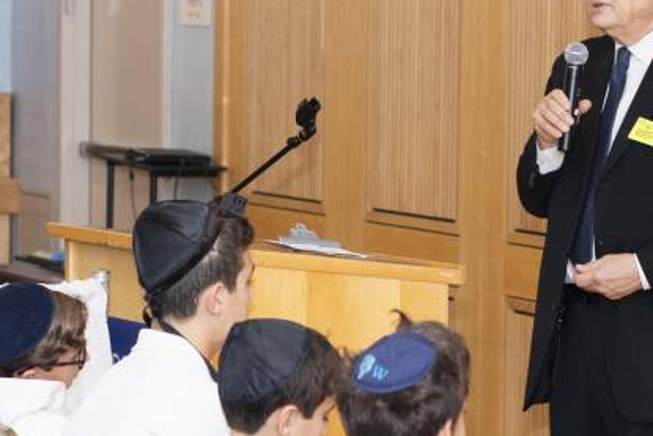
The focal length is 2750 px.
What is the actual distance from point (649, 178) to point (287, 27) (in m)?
4.45

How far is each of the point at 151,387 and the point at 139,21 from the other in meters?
7.75

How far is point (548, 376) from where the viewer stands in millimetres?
6126

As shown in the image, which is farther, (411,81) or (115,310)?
(411,81)

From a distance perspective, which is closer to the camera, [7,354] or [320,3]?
[7,354]

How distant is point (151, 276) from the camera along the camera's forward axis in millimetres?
5125

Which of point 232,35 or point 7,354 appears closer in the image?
point 7,354

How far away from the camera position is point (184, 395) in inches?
182

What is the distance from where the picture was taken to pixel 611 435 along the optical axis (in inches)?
236

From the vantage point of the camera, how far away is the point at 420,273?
602cm

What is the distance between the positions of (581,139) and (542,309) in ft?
1.27

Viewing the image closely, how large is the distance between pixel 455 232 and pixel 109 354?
2.69m

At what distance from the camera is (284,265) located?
20.0 ft

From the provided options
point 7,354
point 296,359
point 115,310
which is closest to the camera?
point 296,359

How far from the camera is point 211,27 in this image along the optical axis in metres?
10.9

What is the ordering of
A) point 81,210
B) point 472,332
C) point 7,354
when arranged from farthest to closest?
point 81,210 > point 472,332 > point 7,354

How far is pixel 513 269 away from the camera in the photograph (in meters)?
8.32

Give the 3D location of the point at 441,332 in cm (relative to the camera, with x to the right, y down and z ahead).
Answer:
(17, 17, 396)

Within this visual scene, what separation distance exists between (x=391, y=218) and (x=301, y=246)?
113 inches

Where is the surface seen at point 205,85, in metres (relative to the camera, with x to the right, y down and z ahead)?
(-0.49, -0.53, 11.05)

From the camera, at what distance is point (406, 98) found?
358 inches

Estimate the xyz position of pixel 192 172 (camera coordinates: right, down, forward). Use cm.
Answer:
(-52, -18, 1059)

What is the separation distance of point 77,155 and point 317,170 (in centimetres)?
354
